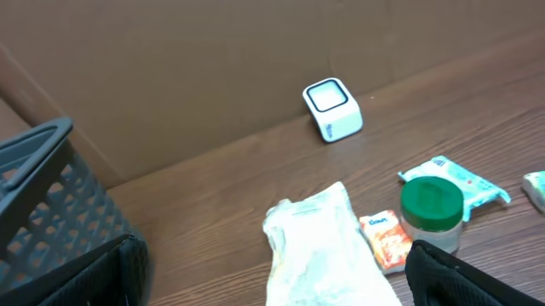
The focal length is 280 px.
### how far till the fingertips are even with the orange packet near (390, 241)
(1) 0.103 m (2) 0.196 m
2

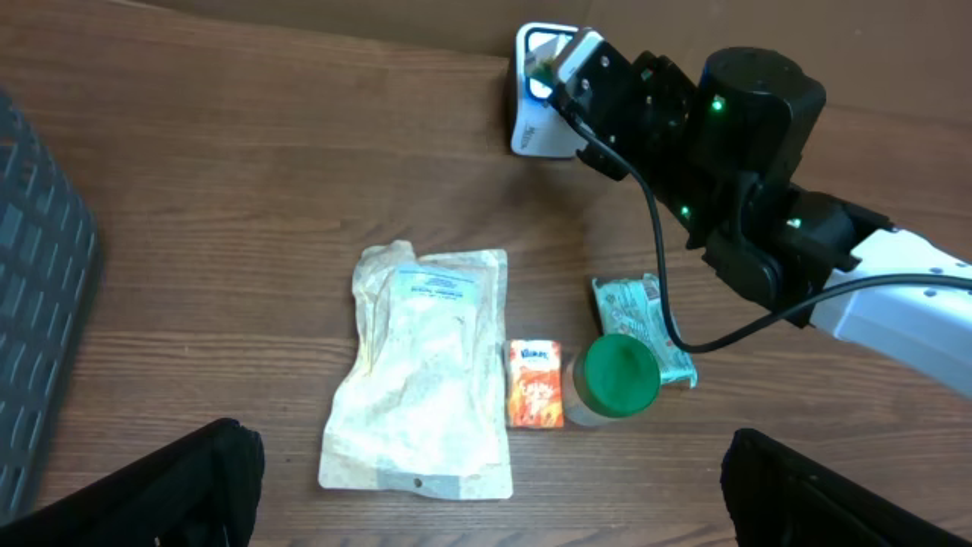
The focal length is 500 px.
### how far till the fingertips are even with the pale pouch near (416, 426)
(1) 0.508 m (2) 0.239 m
2

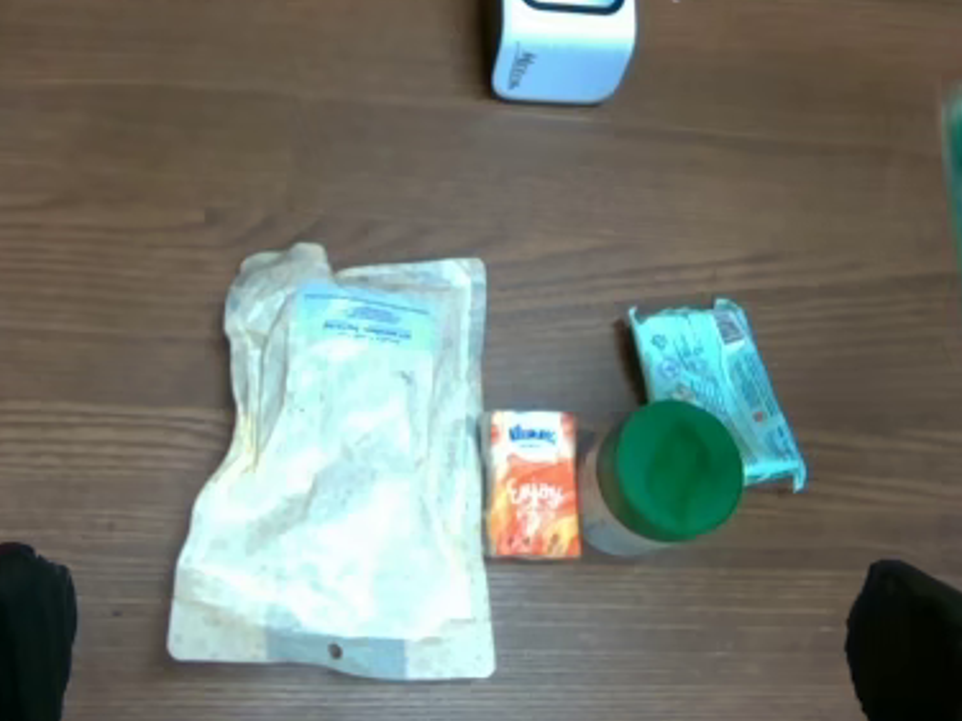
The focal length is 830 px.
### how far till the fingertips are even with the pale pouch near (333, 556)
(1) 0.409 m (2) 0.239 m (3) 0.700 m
2

